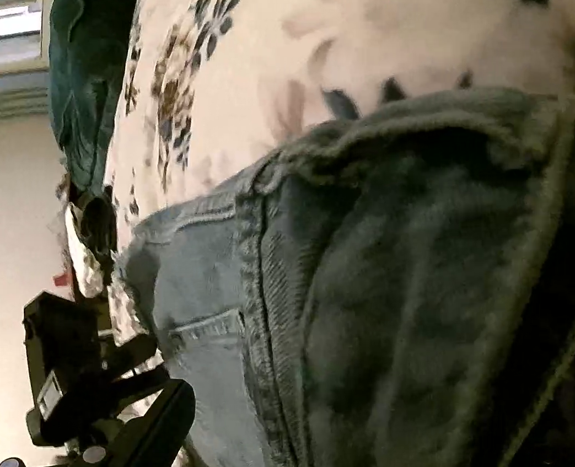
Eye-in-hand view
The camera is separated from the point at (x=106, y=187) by 808 mm.
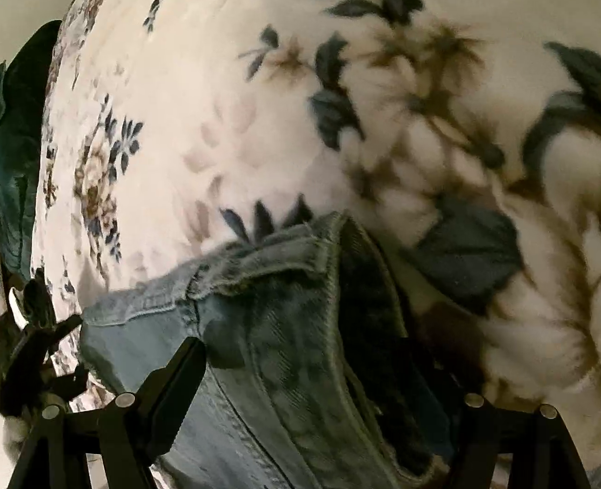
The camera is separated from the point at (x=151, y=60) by 217 mm.
